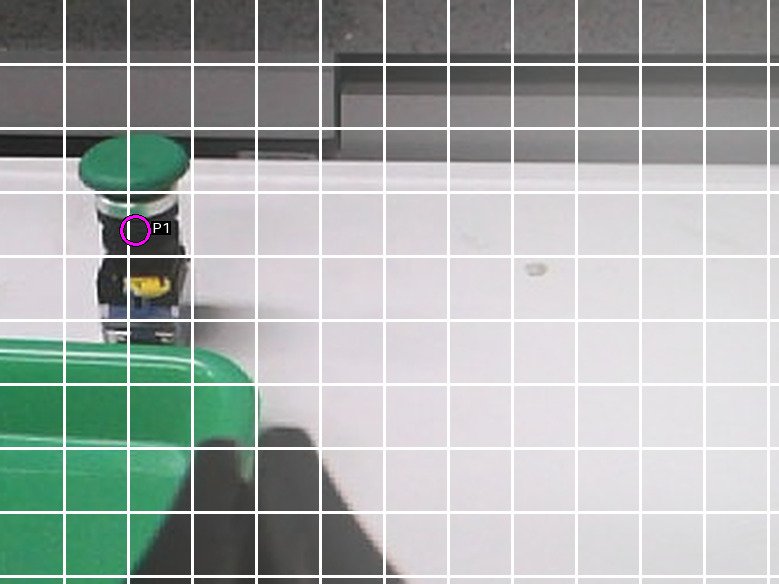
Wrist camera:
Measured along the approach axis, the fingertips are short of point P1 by 26.8 cm.
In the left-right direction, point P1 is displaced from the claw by 4.1 cm left.
